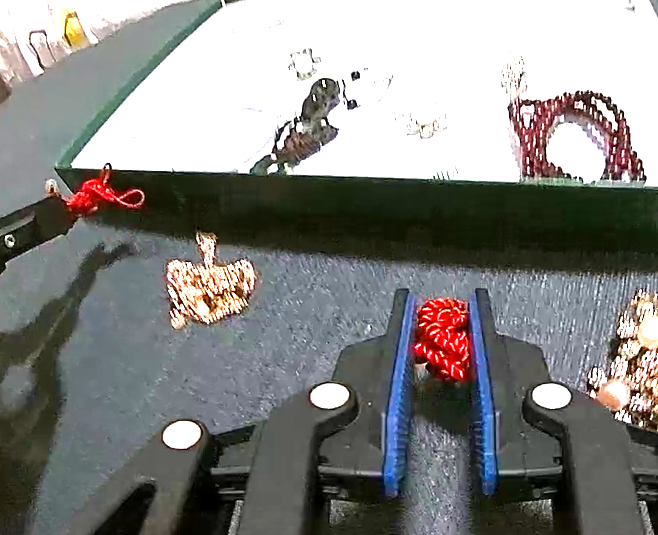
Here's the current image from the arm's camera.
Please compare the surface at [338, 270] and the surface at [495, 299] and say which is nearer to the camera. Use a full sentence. For the surface at [338, 270] versus the surface at [495, 299], closer to the camera is the surface at [495, 299].
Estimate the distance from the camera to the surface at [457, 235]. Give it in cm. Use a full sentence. The surface at [457, 235] has a depth from the camera of 16.9 centimetres.
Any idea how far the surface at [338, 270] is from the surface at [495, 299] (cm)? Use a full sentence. The real-world distance between the surface at [338, 270] and the surface at [495, 299] is approximately 6.2 centimetres.
